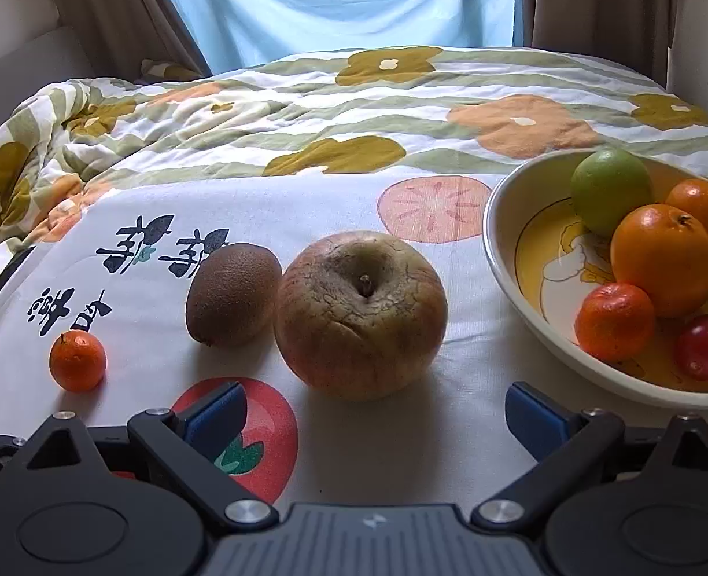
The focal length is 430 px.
What's the depth to point x=680, y=245 in cm?
15.4 cm
Estimate the camera's range to point x=38, y=499. Measure in cm.
4.7 cm
Which would the camera see as farther away: point x=255, y=190 or point x=574, y=157?
point x=255, y=190
Which one is closer up, point x=539, y=233 or point x=575, y=292?
point x=575, y=292
Give me the range from the camera to point x=552, y=356. Measure in cm.
18.7 cm
Give me the direct distance from point x=574, y=157 to point x=38, y=499. Measure in cm.
30.4 cm
How far are point x=255, y=190 and point x=539, y=233 from each other in cm?
21.7 cm
